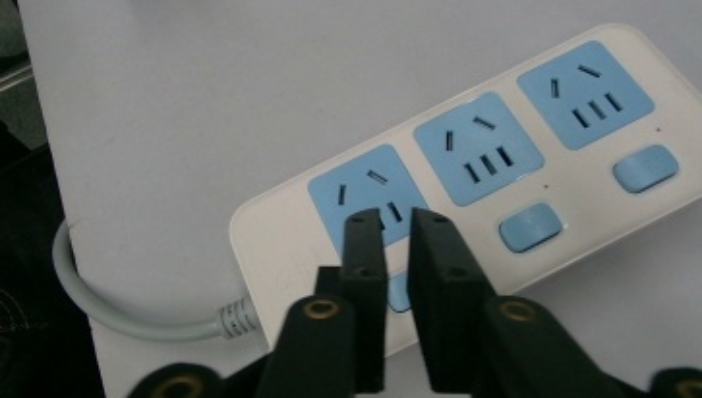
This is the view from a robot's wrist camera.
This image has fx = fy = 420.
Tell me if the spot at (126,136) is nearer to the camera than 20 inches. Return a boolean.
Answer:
true
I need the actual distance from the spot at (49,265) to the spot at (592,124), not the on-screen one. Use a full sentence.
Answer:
The straight-line distance between the spot at (49,265) and the spot at (592,124) is 14.5 inches.
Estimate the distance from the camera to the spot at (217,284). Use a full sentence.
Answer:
Seen from the camera, the spot at (217,284) lies at a depth of 6.9 inches.
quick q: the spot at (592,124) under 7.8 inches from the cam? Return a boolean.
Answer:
true
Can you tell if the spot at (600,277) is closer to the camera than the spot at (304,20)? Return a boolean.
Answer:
true
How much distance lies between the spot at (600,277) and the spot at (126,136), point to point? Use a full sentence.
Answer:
The spot at (126,136) lies at a distance from the spot at (600,277) of about 8.7 inches.
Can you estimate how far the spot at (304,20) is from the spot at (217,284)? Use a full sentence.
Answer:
distance from the spot at (217,284) to the spot at (304,20) is roughly 5.5 inches
